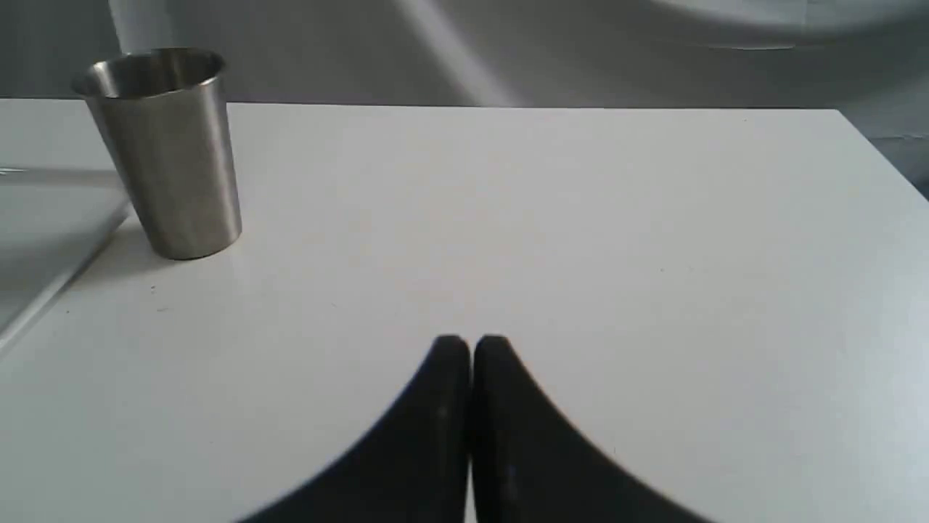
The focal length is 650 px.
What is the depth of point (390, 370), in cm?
36.6
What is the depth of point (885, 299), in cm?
42.8
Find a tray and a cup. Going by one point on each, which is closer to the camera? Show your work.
Tray: pixel (44, 247), depth ≈ 45.8 cm
Cup: pixel (168, 152), depth ≈ 40.2 cm
Depths: 40.2 < 45.8
Closer to the camera: cup
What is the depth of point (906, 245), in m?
0.48
